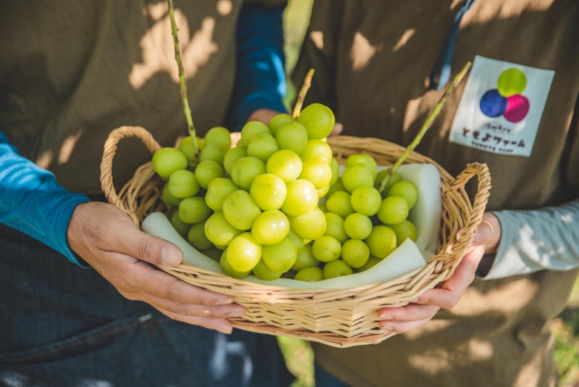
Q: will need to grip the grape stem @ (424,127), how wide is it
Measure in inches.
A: 0.3in
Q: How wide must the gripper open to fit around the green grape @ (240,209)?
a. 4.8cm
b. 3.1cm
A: b
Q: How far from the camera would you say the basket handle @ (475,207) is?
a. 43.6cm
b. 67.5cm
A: a
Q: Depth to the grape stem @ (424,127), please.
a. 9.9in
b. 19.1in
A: b
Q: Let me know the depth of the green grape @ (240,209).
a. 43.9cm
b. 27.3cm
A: a
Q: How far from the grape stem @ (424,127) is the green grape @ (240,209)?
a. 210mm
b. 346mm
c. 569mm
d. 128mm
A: a
